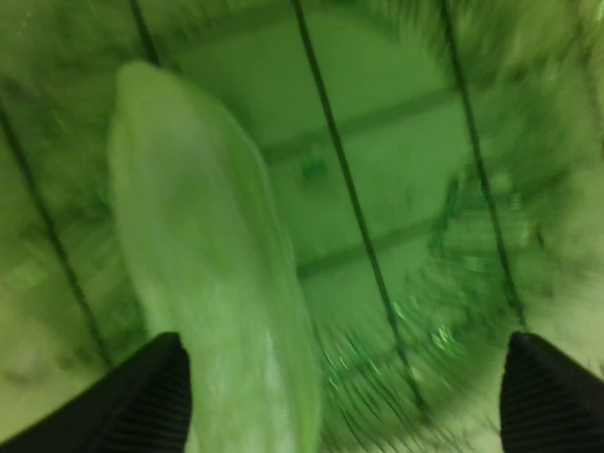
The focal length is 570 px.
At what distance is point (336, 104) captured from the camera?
0.19 meters

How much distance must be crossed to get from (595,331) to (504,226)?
0.05m

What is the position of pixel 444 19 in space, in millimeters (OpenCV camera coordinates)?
(48, -70, 190)

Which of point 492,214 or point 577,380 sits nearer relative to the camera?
point 577,380

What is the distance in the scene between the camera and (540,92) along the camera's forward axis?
0.20 meters

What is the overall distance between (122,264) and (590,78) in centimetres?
17.1

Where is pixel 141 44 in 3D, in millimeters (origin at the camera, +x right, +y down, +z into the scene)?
(-48, -55, 175)

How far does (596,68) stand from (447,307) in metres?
0.10

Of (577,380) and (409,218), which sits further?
(409,218)

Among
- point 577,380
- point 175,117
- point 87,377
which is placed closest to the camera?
point 577,380

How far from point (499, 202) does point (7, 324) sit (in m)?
0.17

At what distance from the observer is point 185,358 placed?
11.5 centimetres

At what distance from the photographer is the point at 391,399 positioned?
0.690 ft

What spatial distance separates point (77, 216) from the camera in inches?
7.12

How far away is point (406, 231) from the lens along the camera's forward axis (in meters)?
0.20

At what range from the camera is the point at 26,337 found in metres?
0.18

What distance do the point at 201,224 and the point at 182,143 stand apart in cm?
2.2

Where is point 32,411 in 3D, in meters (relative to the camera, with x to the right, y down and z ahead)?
(-0.083, 0.057, 0.180)

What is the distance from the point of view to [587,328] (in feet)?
0.66

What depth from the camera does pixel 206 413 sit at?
0.15 m

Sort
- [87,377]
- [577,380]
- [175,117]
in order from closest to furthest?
[577,380], [175,117], [87,377]

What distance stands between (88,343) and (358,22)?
136mm

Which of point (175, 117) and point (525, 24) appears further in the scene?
point (525, 24)
